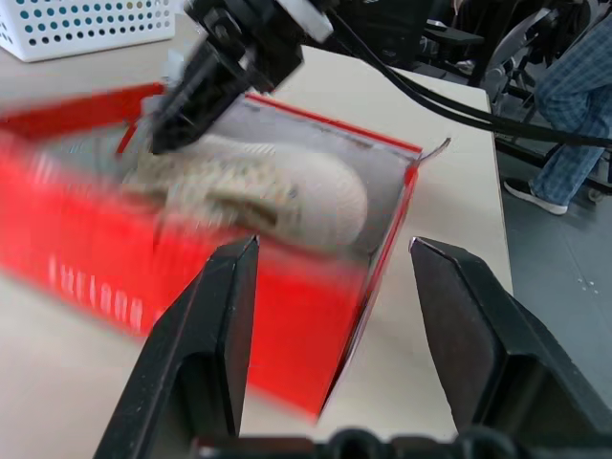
Q: The spot at pixel [478, 329] — depth?
A) 0.038 m
B) 0.066 m
C) 0.022 m
A: B) 0.066 m
Q: distance from camera to the spot at pixel [340, 295]?
A) 0.259 m
B) 0.120 m
A: B) 0.120 m
Q: In terms of depth, which comes first from the camera: the spot at pixel [505, 260] or the spot at pixel [337, 376]?
A) the spot at pixel [505, 260]
B) the spot at pixel [337, 376]
A: B) the spot at pixel [337, 376]
Q: Pick the nearer of the spot at pixel [203, 60] and the spot at pixel [91, 154].
A) the spot at pixel [91, 154]
B) the spot at pixel [203, 60]
A: B) the spot at pixel [203, 60]
Q: What's the camera depth reading for the spot at pixel [126, 134]?
A) 0.499 m
B) 0.244 m
A: B) 0.244 m
